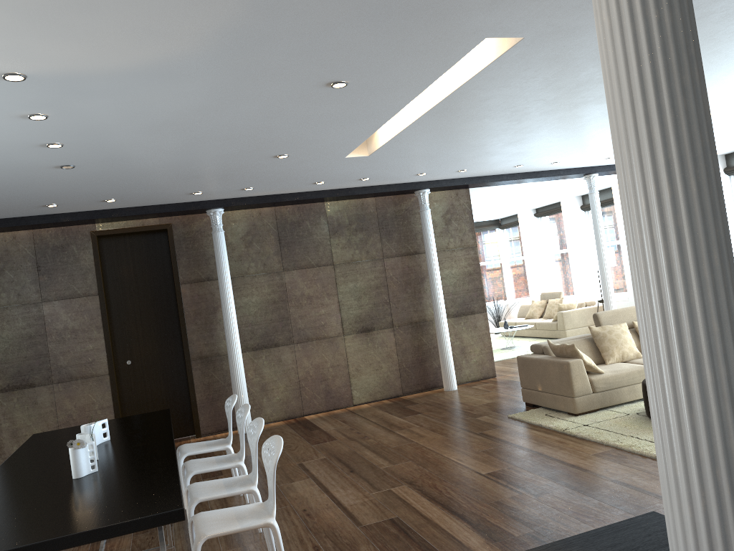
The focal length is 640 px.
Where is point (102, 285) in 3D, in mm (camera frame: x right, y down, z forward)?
(-3323, 130, 7975)

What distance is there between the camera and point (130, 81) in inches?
145

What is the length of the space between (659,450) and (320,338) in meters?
7.79

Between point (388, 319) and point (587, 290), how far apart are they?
6953mm

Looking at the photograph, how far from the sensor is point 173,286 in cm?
848

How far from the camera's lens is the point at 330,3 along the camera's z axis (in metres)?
3.05

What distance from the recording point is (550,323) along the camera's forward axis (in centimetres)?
1314

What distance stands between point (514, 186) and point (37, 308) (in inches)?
298

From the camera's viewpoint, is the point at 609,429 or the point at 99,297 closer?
the point at 609,429

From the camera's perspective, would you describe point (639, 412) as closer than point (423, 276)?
Yes

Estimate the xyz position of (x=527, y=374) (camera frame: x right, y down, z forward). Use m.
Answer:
(1.82, 1.12, 7.23)

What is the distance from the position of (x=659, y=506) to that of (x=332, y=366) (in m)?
5.37

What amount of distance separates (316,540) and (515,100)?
3755 mm

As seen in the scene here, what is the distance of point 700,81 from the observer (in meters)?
1.08

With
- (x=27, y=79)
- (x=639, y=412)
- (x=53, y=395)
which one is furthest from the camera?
(x=53, y=395)

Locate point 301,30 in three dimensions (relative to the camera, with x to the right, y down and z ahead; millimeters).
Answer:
(-342, -1275, 3311)

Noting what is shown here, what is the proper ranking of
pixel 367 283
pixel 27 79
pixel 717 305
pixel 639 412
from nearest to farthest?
pixel 717 305
pixel 27 79
pixel 639 412
pixel 367 283

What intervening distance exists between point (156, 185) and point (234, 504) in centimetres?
337

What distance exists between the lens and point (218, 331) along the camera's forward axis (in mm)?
8390

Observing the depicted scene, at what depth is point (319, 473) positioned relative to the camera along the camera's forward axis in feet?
19.1

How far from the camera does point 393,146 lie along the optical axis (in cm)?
641

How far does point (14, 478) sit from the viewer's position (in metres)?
4.08

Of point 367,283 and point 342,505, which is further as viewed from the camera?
point 367,283
